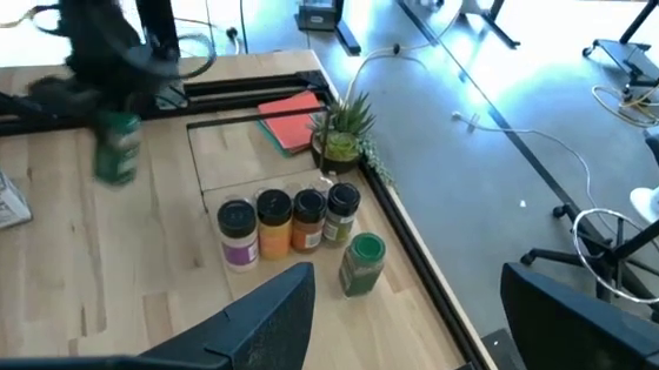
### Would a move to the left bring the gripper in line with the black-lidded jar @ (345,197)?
Yep

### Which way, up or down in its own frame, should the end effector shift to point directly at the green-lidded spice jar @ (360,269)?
It's down.

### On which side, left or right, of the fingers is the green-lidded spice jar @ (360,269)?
The answer is left.

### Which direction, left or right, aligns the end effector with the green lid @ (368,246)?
Confirmed: left.

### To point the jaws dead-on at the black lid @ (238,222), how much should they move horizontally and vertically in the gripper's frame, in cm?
The alignment correction needed for the black lid @ (238,222) in the end effector's frame is 17.5 cm to the left and 11.6 cm down.

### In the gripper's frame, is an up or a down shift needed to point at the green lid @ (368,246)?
In the gripper frame, pointing straight at the green lid @ (368,246) requires the gripper to move down.

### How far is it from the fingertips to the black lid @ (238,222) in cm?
About 38.8 cm straight-line.

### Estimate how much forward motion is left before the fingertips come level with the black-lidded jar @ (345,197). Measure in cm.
Looks like 39.6 cm.

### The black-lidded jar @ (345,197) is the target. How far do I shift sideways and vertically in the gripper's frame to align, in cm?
The gripper should go 5.1 cm to the left and 10.7 cm down.

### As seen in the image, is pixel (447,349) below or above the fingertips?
In the image, pixel (447,349) is below the fingertips.

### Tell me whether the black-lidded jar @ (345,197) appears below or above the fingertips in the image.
The black-lidded jar @ (345,197) appears above the fingertips in the image.

